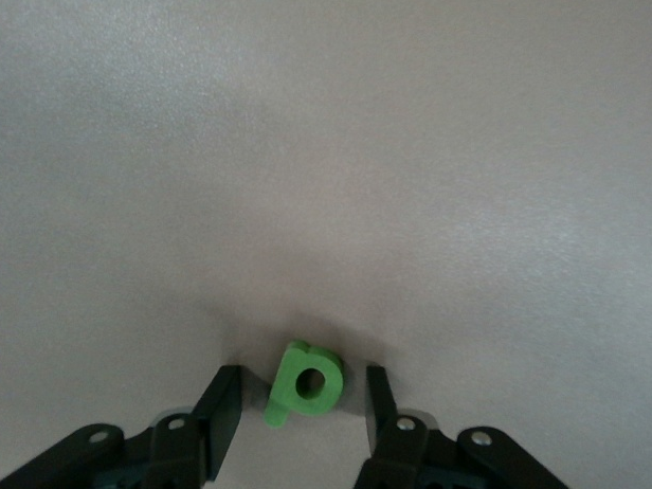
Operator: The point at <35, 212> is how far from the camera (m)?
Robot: 0.147 m
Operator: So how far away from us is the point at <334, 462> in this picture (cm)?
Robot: 15.8 cm
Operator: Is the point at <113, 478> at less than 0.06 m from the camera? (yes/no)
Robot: no
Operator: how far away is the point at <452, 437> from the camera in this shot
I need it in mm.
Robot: 156 mm
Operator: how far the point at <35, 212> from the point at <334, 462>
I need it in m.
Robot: 0.145 m
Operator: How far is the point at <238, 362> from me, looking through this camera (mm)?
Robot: 154 mm
